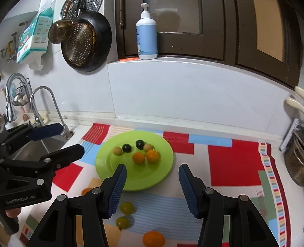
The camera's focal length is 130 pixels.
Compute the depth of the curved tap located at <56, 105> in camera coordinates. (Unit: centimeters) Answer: 38.2 centimeters.
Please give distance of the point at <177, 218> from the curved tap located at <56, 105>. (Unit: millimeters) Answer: 537 millimeters.
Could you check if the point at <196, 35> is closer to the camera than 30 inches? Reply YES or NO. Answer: YES.
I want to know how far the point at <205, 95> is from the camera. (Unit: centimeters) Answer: 34.1 centimeters.
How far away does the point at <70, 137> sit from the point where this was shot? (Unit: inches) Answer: 17.3 inches.
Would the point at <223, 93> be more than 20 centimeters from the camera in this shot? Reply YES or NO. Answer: YES.
